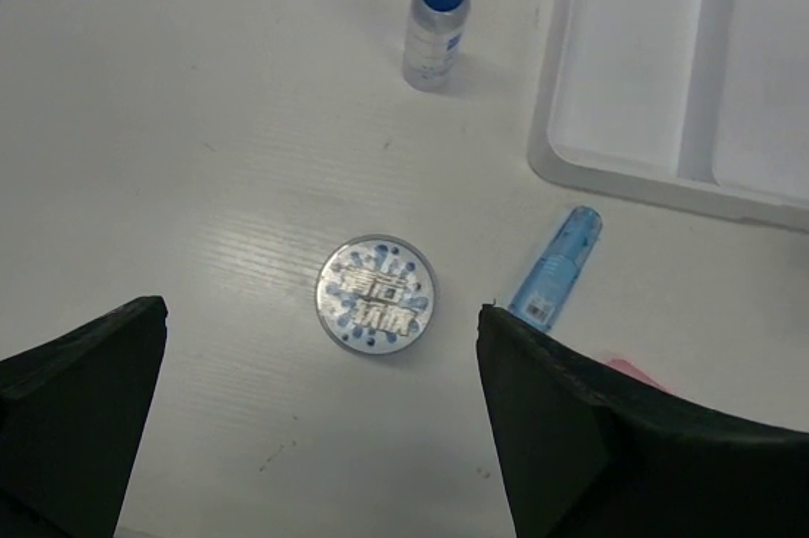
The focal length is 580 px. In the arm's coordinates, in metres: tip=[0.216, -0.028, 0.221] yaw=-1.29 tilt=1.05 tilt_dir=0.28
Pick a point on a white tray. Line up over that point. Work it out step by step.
White tray: at (673, 103)
Spot straight below the gripper: (332, 332)
Offset right in the image ≈ 0.218 m
Offset up in the image ≈ 0.148 m
Image right, in the arm's axes = (cos(yaw), sin(yaw)) = (cos(-1.29), sin(-1.29)) = (0.277, -0.961)
Image up, in the arm's axes = (-sin(yaw), cos(yaw)) = (0.961, 0.277)
Move = offset right · image right + offset up · image up = 0.218 · (0.277, -0.961) + 0.148 · (0.961, 0.277) = (0.203, -0.169) m
Goal = tip + move = (0.216, -0.028) + (0.203, -0.169) = (0.419, -0.197) m
Distance to move = √(0.203² + (-0.169)²) = 0.264 m
Lined up already (within 0.02 m)? 0.264 ≥ 0.02, so no
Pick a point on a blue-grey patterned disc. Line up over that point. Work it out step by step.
Blue-grey patterned disc: at (375, 296)
Spot straight below the gripper: (332, 332)
Offset right in the image ≈ 0.021 m
Offset up in the image ≈ 0.019 m
Image right, in the arm's axes = (cos(yaw), sin(yaw)) = (cos(-1.29), sin(-1.29)) = (0.277, -0.961)
Image up, in the arm's axes = (-sin(yaw), cos(yaw)) = (0.961, 0.277)
Move = offset right · image right + offset up · image up = 0.021 · (0.277, -0.961) + 0.019 · (0.961, 0.277) = (0.024, -0.015) m
Goal = tip + move = (0.216, -0.028) + (0.024, -0.015) = (0.240, -0.043) m
Distance to move = √(0.024² + (-0.015)²) = 0.028 m
Lined up already (within 0.02 m)? 0.028 ≥ 0.02, so no
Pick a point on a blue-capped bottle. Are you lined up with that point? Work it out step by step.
Blue-capped bottle: at (439, 8)
Spot straight below the gripper: (332, 332)
Offset right in the image ≈ 0.054 m
Offset up in the image ≈ 0.161 m
Image right, in the arm's axes = (cos(yaw), sin(yaw)) = (cos(-1.29), sin(-1.29)) = (0.277, -0.961)
Image up, in the arm's axes = (-sin(yaw), cos(yaw)) = (0.961, 0.277)
Move = offset right · image right + offset up · image up = 0.054 · (0.277, -0.961) + 0.161 · (0.961, 0.277) = (0.170, -0.007) m
Goal = tip + move = (0.216, -0.028) + (0.170, -0.007) = (0.386, -0.035) m
Distance to move = √(0.170² + (-0.007)²) = 0.170 m
Lined up (within 0.02 m)? 0.170 ≥ 0.02, so no
